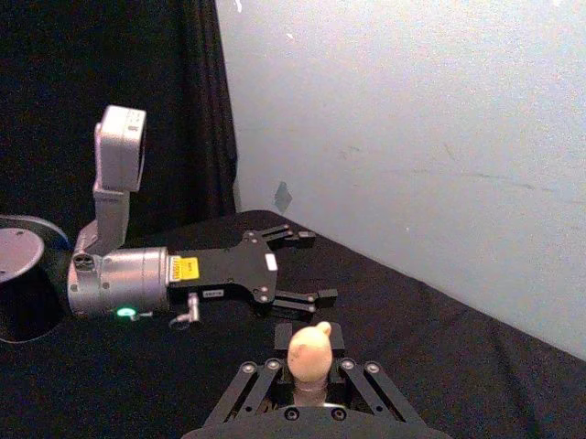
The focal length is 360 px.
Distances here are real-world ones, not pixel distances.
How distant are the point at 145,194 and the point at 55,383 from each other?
58.8cm

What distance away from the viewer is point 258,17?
2.398ft

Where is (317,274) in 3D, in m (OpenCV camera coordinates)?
(0.043, 0.089, 0.583)

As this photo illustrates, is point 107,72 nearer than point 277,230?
No

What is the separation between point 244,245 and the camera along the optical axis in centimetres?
35.2

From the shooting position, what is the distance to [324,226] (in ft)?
2.364

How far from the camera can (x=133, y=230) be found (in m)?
0.909

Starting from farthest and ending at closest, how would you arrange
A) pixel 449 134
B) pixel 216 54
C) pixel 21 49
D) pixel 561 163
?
pixel 216 54
pixel 21 49
pixel 449 134
pixel 561 163

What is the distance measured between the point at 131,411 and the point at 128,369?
61 millimetres

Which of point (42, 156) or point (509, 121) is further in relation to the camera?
point (42, 156)

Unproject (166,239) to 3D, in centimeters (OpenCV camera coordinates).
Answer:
(-25.4, 4.0, 73.6)

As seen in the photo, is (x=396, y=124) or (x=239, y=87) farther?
(x=239, y=87)

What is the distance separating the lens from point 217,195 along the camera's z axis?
0.964 meters

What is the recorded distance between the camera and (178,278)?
31.2 centimetres

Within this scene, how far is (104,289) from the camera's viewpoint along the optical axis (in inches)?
11.41

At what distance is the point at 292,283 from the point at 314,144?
276 millimetres

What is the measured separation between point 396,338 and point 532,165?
248 mm

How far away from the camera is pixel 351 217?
650mm

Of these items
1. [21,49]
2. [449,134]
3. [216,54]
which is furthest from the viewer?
[216,54]

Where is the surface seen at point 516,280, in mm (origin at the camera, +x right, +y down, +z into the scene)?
(276, 74, 435)

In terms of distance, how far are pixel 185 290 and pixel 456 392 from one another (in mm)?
282

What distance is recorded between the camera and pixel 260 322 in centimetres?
47.2

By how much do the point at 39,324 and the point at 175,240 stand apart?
440 mm
